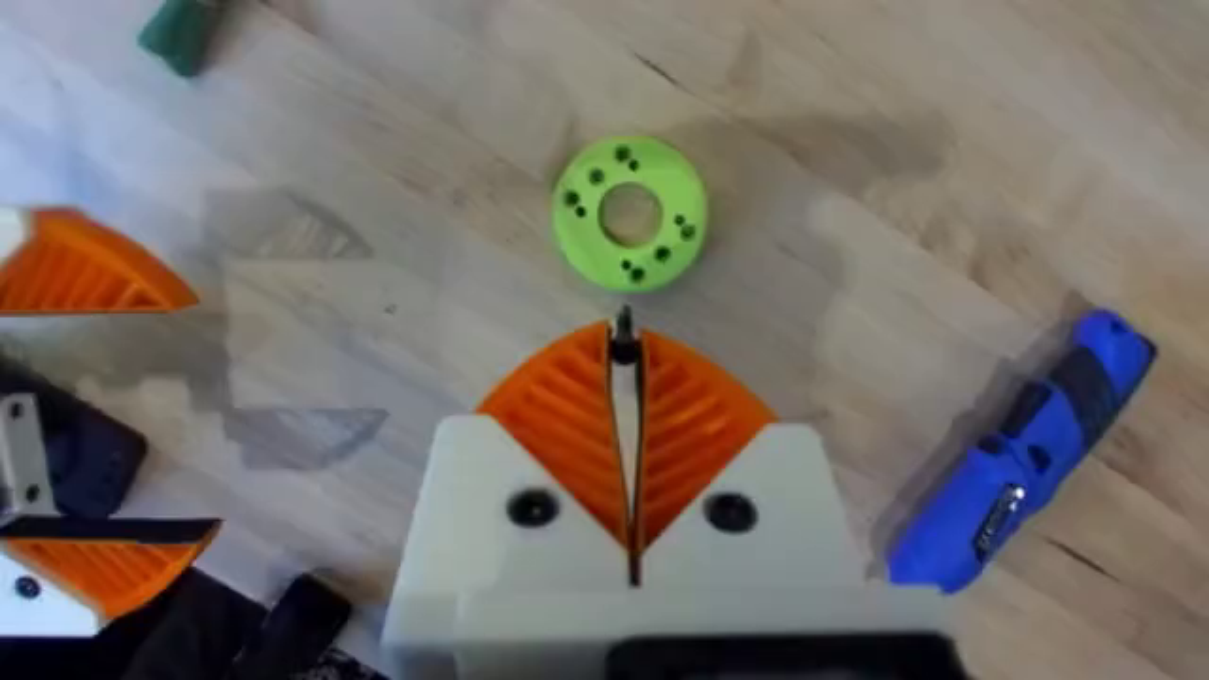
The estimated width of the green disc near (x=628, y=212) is 9 cm.
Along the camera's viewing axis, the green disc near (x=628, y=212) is 41 cm out.
